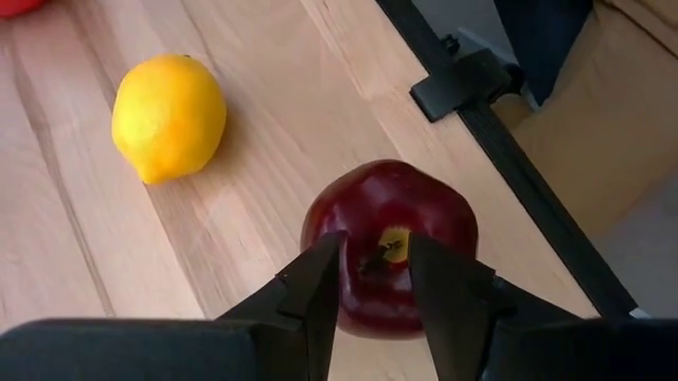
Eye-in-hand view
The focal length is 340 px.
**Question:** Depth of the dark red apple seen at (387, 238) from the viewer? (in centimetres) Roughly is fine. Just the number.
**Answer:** 12

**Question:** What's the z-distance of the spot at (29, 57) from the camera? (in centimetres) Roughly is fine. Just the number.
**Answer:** 22

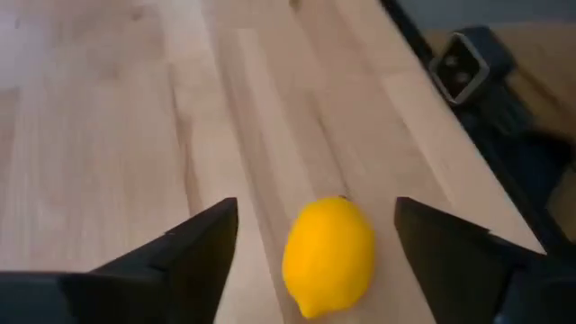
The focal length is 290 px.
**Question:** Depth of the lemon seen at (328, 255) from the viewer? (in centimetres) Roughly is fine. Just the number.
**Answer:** 16

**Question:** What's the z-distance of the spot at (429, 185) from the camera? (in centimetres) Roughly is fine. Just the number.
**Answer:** 22

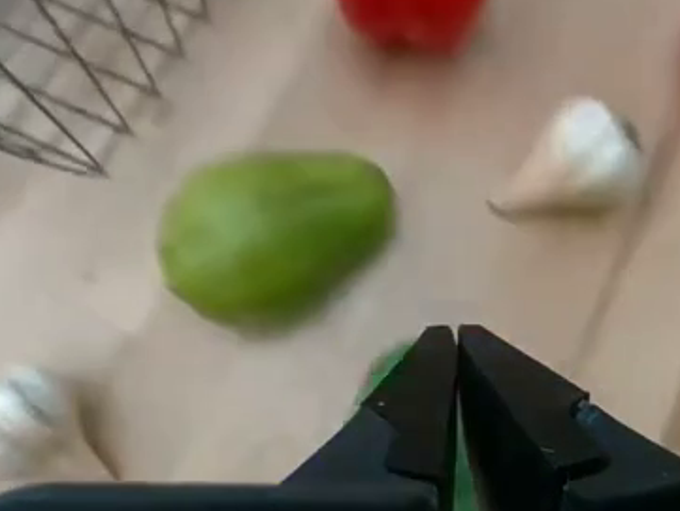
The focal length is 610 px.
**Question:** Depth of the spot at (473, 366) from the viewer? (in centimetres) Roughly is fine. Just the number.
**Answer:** 9

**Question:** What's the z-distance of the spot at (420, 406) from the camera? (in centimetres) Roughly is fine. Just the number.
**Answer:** 7

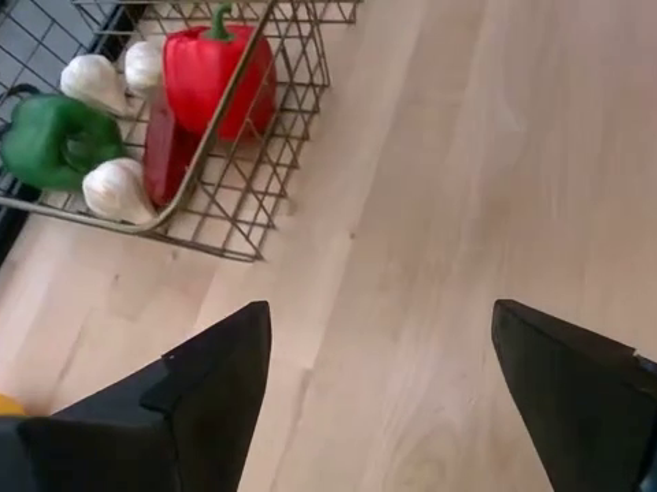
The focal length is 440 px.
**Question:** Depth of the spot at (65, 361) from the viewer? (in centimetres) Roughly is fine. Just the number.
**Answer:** 33

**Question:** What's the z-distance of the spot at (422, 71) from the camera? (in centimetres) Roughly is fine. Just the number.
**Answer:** 34

